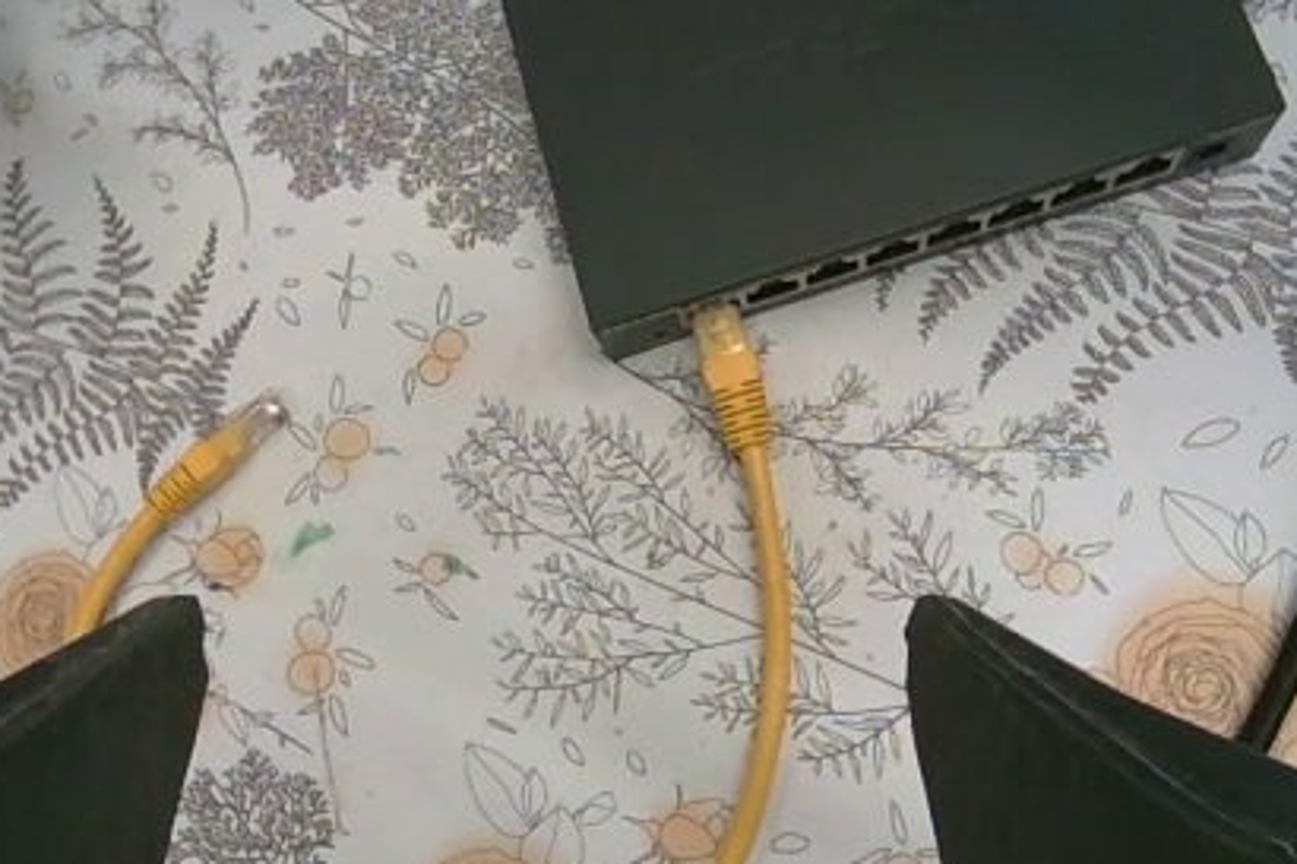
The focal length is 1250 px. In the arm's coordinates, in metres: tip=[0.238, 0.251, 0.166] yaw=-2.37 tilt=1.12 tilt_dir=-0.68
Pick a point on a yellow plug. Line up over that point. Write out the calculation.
Yellow plug: pixel (735, 378)
Spot straight below the gripper: (719, 695)
Error right in the image ~ 0.008 m
Error up in the image ~ 0.072 m
Image right, in the arm's axes = (cos(yaw), sin(yaw)) = (cos(-2.37), sin(-2.37)) = (-0.717, -0.697)
Image up, in the arm's axes = (-sin(yaw), cos(yaw)) = (0.697, -0.717)
Move = error right * image right + error up * image up = 0.008 * (-0.717, -0.697) + 0.072 * (0.697, -0.717) = (0.044, -0.057) m
Goal = tip + move = (0.238, 0.251) + (0.044, -0.057) = (0.282, 0.194) m
Length of the move = sqrt(0.044**2 + (-0.057)**2) = 0.072 m
Already lined up (within 0.02 m)? 0.072 >= 0.02, so no
